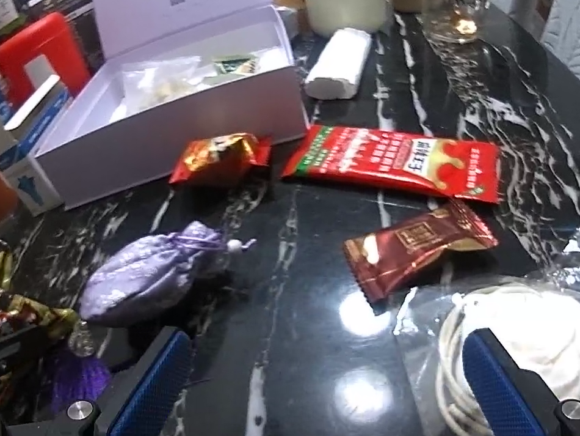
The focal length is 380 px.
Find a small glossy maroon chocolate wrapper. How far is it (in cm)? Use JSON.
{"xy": [387, 258], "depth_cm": 18.0}
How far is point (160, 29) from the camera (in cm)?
38.1
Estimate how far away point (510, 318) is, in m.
0.137
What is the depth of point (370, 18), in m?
0.388
